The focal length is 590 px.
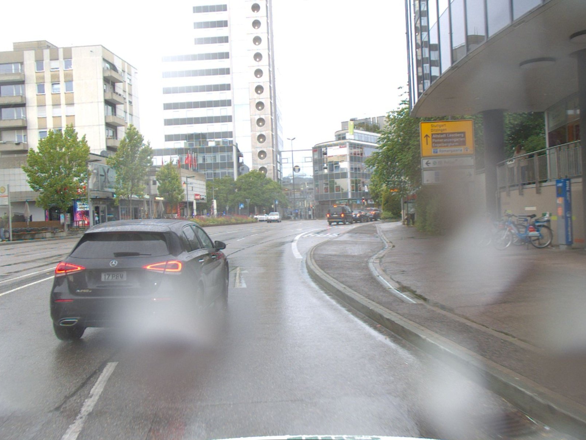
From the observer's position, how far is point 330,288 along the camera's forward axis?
11.6 m

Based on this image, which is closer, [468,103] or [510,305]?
[510,305]

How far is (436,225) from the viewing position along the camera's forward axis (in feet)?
104

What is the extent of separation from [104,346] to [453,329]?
12.9ft

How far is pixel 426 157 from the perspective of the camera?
90.9 ft

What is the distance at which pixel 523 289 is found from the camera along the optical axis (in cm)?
965

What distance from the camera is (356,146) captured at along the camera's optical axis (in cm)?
2817

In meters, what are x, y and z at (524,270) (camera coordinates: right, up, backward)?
(4.74, -0.98, -12.04)

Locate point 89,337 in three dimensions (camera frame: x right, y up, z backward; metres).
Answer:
(-2.18, -1.20, -6.38)

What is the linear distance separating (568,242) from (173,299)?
13.0 metres

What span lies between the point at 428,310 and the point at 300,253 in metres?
13.5

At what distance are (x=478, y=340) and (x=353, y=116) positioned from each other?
74.1 feet

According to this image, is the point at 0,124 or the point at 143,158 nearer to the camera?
the point at 143,158

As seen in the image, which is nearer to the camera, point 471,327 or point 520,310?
point 471,327

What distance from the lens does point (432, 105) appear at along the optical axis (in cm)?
2193

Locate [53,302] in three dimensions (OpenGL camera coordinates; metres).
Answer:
(-2.55, -0.83, -6.33)

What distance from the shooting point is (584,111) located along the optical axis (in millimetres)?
15294

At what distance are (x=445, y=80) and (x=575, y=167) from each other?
445cm

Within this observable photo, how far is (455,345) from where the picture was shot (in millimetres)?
6056

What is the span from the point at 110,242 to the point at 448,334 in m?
3.85

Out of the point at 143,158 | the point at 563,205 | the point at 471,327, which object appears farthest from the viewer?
the point at 143,158

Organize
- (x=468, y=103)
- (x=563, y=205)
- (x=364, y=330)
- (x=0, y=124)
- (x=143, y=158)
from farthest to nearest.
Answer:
(x=0, y=124) > (x=143, y=158) > (x=468, y=103) > (x=563, y=205) > (x=364, y=330)

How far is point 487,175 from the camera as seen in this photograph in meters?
27.2
